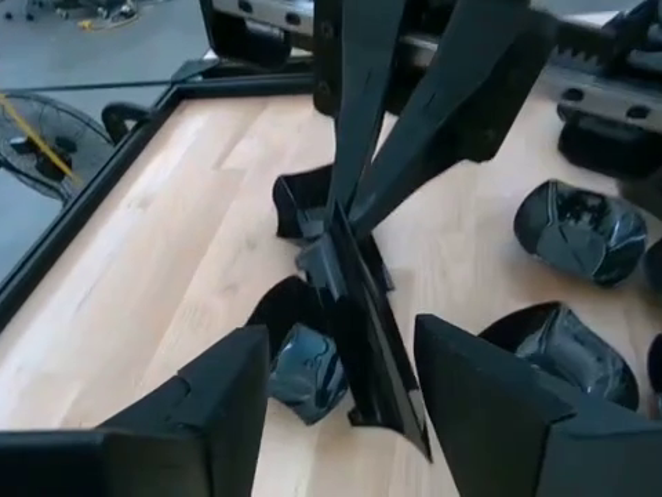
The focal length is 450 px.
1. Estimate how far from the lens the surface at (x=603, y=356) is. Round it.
I'd estimate 27 centimetres.
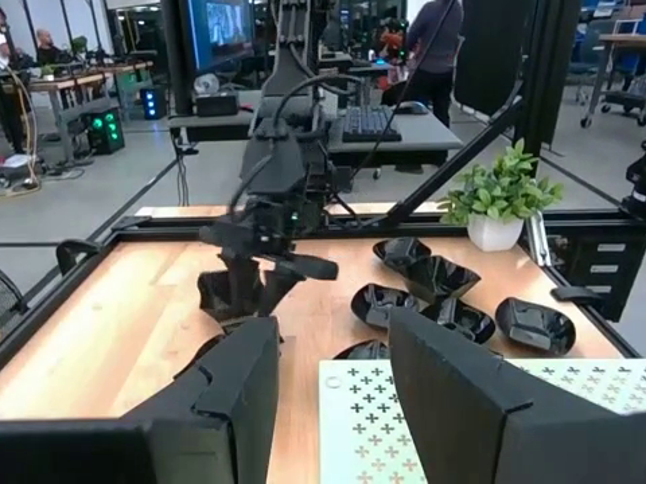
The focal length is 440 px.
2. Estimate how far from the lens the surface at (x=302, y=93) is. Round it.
I'd estimate 51 centimetres.
